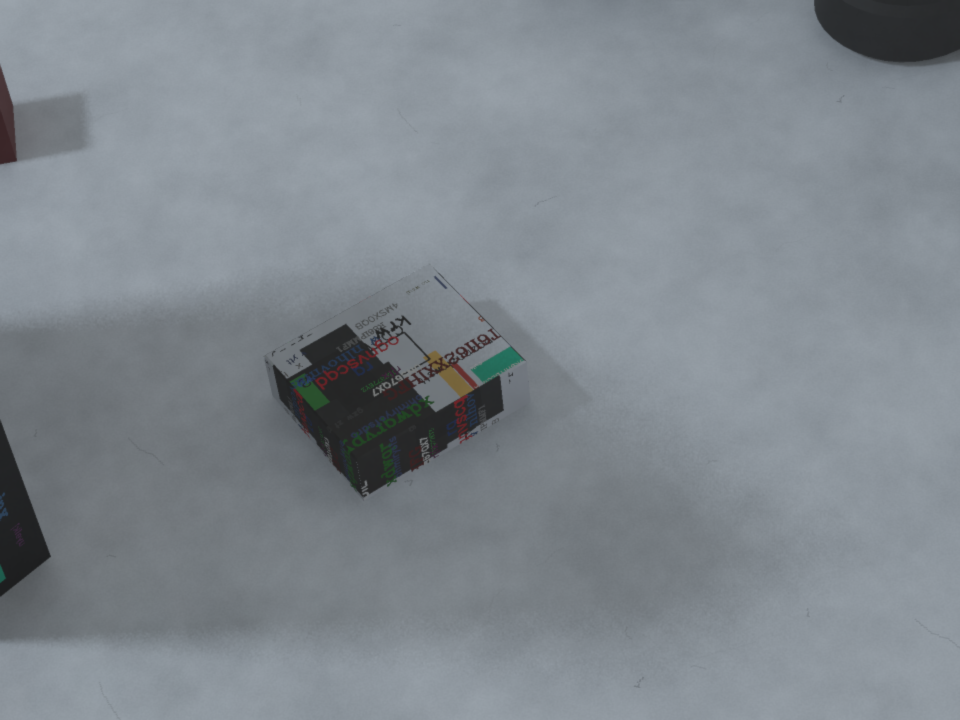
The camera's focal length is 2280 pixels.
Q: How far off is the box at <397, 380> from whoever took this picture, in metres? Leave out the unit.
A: 0.944
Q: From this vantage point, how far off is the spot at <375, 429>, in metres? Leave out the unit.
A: 0.928
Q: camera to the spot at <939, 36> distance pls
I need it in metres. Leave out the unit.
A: 1.072
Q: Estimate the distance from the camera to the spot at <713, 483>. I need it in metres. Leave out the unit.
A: 0.931
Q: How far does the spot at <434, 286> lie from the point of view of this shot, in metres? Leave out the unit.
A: 0.977
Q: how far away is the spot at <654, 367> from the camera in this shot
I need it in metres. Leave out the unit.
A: 0.975
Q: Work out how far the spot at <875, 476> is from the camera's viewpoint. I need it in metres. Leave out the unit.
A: 0.928
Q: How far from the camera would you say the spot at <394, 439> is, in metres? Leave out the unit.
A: 0.924
